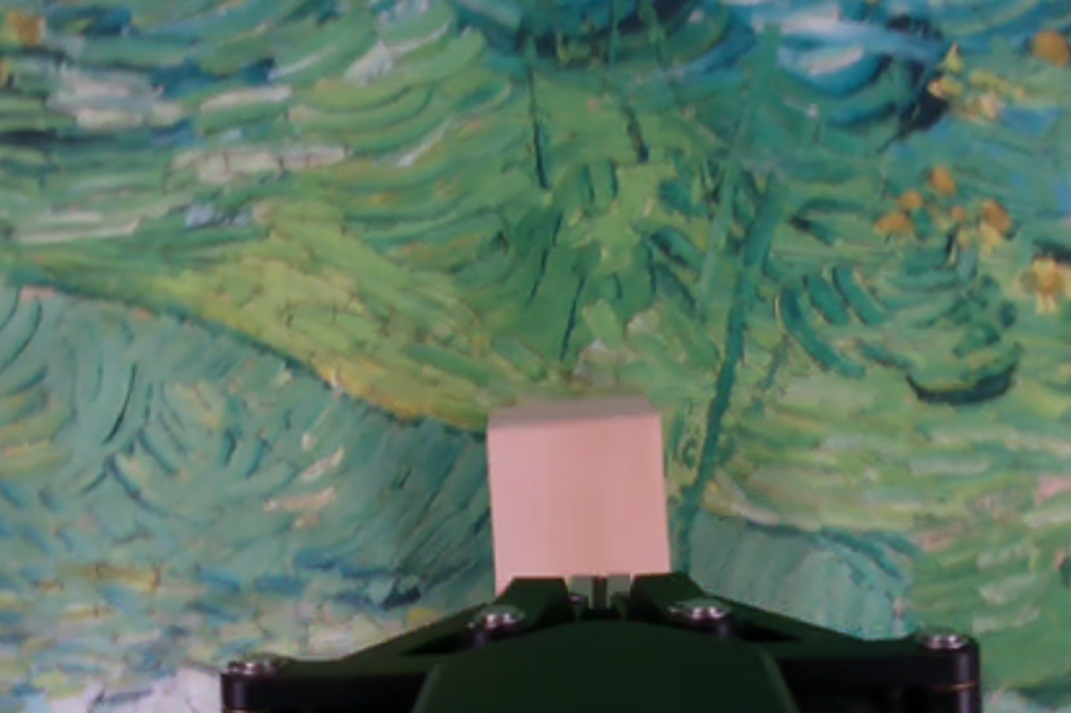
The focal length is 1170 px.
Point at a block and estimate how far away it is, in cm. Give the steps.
Location: (579, 488)
Edges: (490, 497), (664, 485)
Size in the image = sqrt((664 - 490)^2 + (497 - 485)^2) = 174 px
True size: about 5.9 cm
Depth = focal length * true size / size in the image = 1170 * 5.9 / 174 = 39.7 cm
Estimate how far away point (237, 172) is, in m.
0.440
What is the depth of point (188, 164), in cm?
43.9
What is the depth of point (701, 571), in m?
0.457
